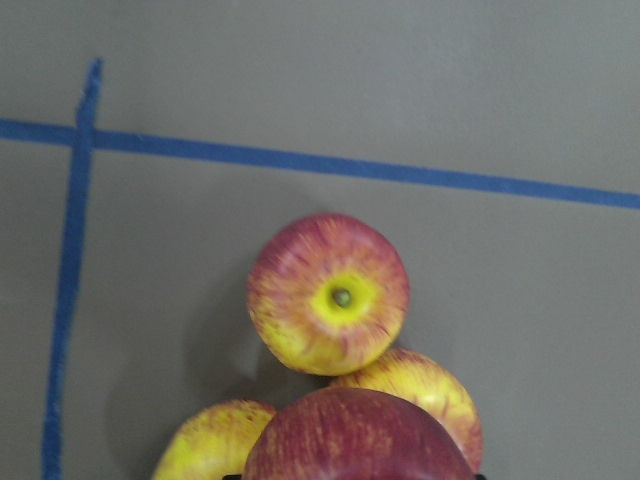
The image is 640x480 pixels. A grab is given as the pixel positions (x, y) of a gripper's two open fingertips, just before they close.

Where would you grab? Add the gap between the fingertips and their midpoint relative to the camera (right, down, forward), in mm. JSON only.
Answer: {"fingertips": [[272, 378], [363, 205]], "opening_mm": 90, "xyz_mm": [-1, 22, 215]}

